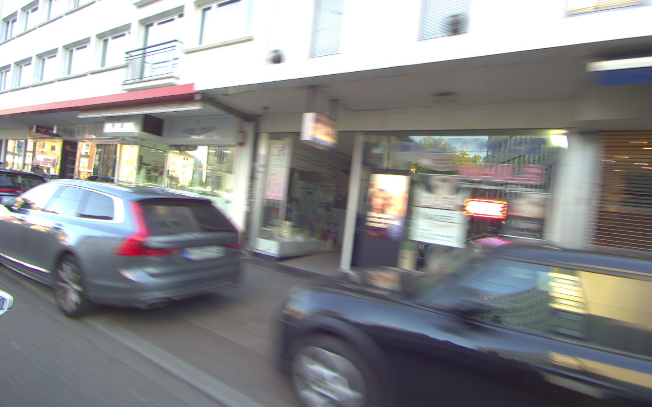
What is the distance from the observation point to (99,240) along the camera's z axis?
3485mm

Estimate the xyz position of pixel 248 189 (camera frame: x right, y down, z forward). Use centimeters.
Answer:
(-195, -54, 822)

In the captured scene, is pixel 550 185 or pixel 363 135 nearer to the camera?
pixel 363 135

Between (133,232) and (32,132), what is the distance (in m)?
17.2

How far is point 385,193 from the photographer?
6530 millimetres

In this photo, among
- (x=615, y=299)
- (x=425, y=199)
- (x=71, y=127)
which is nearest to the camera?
(x=615, y=299)

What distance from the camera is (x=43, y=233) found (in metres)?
3.92

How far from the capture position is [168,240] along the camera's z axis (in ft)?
11.4

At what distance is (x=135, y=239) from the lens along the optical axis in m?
3.41

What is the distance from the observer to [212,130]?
348 inches

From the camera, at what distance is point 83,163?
1309cm

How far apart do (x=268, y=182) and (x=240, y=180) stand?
35.1 inches

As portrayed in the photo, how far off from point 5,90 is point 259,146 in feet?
71.1

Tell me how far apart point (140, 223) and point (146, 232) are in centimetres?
16

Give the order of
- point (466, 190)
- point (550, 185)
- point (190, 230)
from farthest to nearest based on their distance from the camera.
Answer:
point (550, 185) > point (466, 190) > point (190, 230)

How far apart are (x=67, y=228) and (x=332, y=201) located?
29.6 feet

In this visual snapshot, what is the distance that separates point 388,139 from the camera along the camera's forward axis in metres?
7.10

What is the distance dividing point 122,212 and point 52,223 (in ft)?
3.85

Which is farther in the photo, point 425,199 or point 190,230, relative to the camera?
point 425,199

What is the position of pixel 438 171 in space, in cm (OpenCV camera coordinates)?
(199, -70, 599)

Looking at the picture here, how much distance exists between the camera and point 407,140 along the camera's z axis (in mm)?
7012

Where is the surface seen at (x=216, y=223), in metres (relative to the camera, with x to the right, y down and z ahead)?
(-1.43, 0.13, 4.32)

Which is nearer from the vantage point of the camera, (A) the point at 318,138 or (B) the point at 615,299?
(B) the point at 615,299
